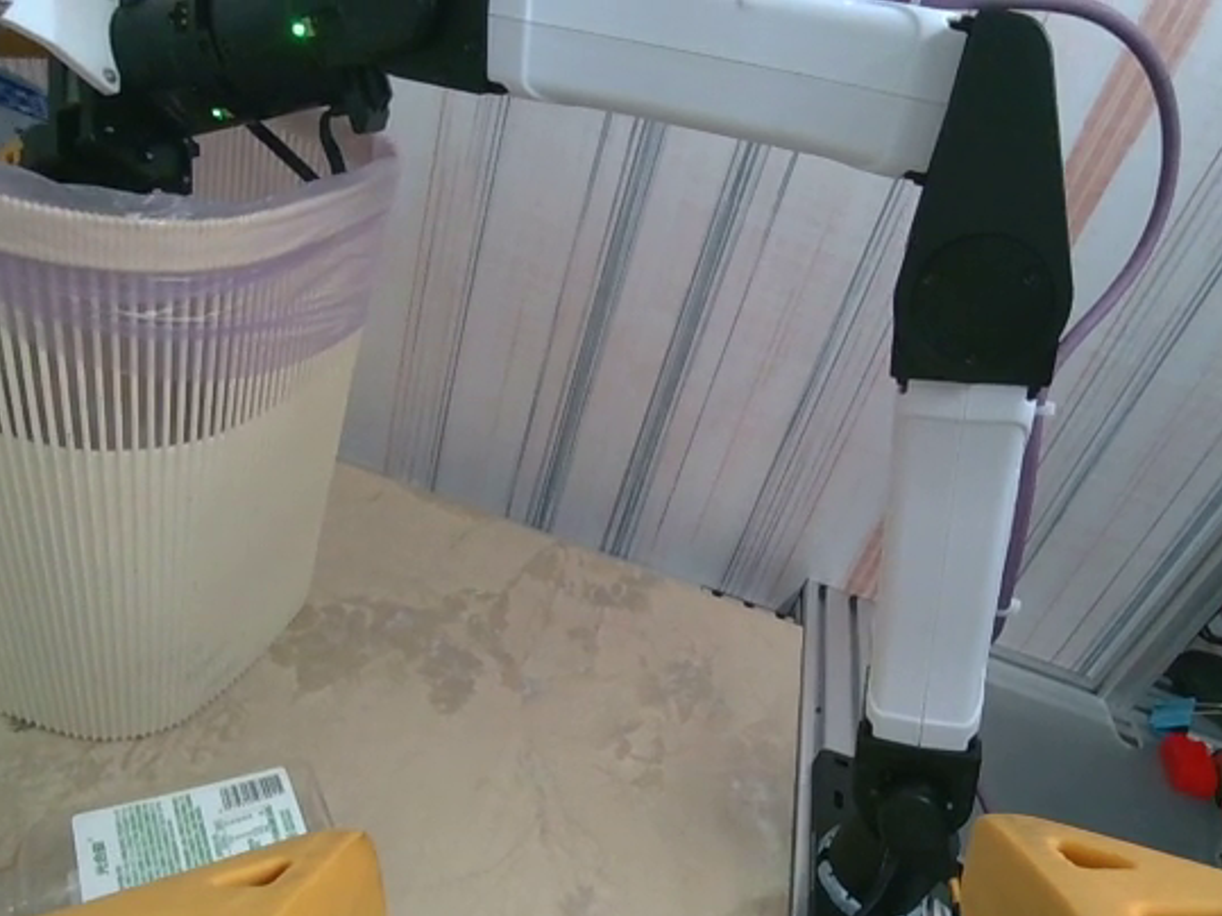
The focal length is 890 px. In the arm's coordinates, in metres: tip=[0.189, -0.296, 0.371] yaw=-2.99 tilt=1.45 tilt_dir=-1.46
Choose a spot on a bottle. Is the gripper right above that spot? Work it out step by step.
Bottle: pixel (94, 853)
Where the gripper would land: below the image
Offset right in the image ~ -0.172 m
Offset up in the image ~ 0.185 m
Image right, in the arm's axes = (cos(yaw), sin(yaw)) = (cos(-2.99), sin(-2.99)) = (-0.989, -0.151)
Image up, in the arm's axes = (-sin(yaw), cos(yaw)) = (0.151, -0.989)
Move = offset right * image right + offset up * image up = -0.172 * (-0.989, -0.151) + 0.185 * (0.151, -0.989) = (0.198, -0.157) m
Goal = tip + move = (0.189, -0.296) + (0.198, -0.157) = (0.387, -0.453) m
Length of the move = sqrt(0.198**2 + (-0.157)**2) = 0.253 m
Lined up (within 0.02 m)? 0.253 >= 0.02, so no
